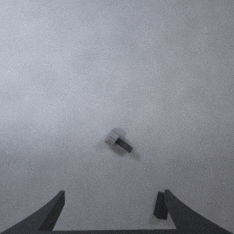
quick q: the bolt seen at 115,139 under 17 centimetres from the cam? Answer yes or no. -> no
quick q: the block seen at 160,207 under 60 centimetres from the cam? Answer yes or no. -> yes
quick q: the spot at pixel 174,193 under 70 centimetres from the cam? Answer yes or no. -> yes
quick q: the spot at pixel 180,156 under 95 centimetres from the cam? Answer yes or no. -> yes
